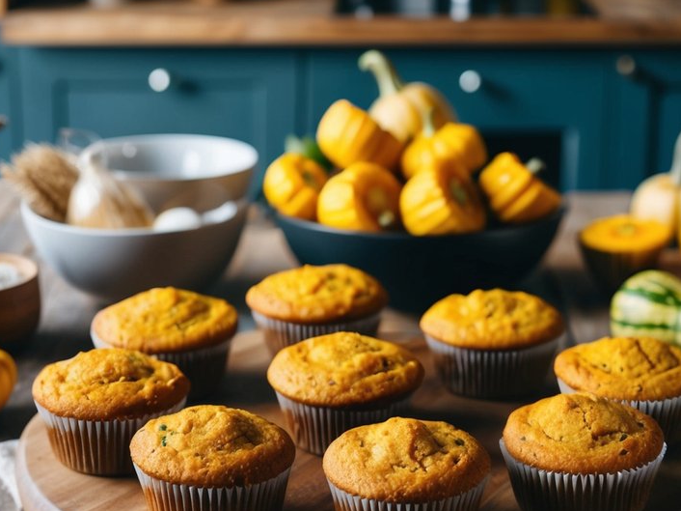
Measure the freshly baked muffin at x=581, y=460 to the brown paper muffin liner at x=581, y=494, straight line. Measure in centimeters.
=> ~1.6 cm
